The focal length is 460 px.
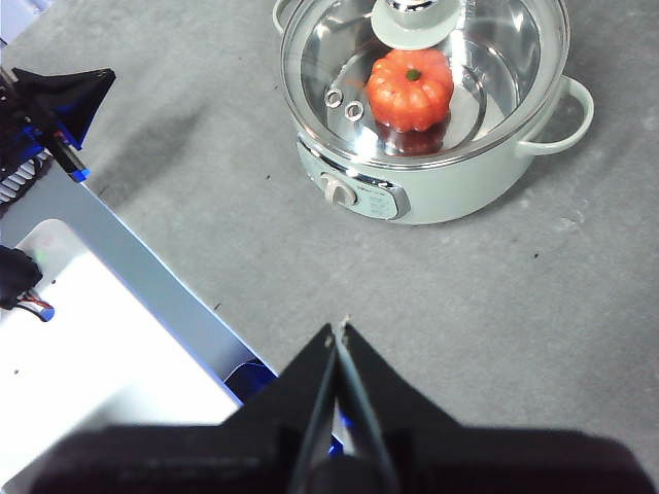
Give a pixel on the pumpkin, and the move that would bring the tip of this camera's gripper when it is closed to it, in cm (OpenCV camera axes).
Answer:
(410,87), offset (6.4, -16.6, 27.8)

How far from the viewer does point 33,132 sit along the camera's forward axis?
1.401ft

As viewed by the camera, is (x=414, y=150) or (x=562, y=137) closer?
(x=414, y=150)

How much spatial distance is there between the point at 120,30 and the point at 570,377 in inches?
27.98

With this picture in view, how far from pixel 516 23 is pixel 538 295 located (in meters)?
0.247

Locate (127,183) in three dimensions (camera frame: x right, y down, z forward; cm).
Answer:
(-25.8, -7.6, 57.2)

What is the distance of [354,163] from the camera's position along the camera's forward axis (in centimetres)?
37.4

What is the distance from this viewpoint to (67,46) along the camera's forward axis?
672mm

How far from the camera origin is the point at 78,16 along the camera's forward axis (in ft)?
2.259

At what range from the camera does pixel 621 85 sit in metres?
0.493

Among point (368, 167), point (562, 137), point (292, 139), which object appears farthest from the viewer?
point (292, 139)

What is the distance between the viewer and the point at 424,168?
1.180 ft

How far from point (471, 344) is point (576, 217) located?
6.43 inches

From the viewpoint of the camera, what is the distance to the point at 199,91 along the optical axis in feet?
1.971

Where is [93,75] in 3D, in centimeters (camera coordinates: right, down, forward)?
(-23.8, -16.6, 45.5)

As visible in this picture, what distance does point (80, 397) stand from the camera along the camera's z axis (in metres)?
0.479

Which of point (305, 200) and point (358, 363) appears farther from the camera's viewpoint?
point (305, 200)

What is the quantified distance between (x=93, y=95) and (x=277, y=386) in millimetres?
473
